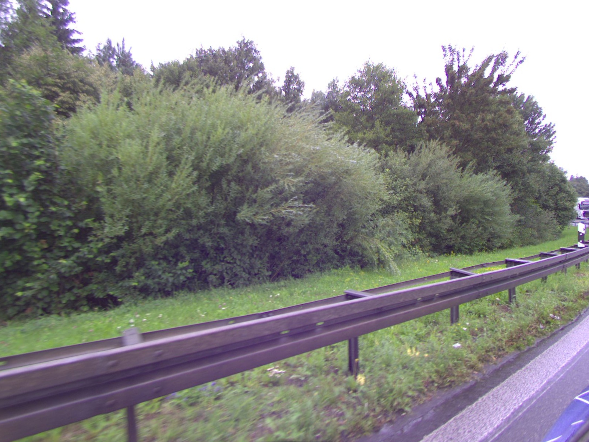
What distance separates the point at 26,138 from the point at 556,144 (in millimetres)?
28919

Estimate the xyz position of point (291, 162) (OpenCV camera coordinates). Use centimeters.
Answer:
(-7, -125, 808)

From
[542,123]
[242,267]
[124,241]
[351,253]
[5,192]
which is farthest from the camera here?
[542,123]

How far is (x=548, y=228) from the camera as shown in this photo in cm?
2695

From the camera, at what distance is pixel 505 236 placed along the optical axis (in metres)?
20.6

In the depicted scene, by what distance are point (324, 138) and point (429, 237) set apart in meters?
7.23

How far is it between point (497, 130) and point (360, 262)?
1425 cm

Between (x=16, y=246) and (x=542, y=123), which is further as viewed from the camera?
(x=542, y=123)

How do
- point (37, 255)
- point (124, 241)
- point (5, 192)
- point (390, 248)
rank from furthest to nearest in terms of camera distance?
point (390, 248) → point (124, 241) → point (37, 255) → point (5, 192)

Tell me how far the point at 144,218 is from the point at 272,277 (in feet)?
12.7

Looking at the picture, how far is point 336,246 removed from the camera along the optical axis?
36.5 ft

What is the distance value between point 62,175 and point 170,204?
254 cm

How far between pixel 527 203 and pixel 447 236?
12.9 m

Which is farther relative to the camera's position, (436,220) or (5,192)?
(436,220)

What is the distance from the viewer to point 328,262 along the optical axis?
10.7m

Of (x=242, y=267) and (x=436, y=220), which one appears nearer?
(x=242, y=267)

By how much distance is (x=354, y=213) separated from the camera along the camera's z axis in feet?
35.6

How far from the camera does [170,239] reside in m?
7.66

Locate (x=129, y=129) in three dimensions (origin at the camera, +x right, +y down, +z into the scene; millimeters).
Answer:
(-3127, -1681, 6910)

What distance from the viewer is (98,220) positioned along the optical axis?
25.3 ft

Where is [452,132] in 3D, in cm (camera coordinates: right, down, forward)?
(854, -462, 1971)

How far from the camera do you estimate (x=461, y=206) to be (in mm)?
16570

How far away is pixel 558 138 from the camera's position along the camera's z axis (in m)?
29.5
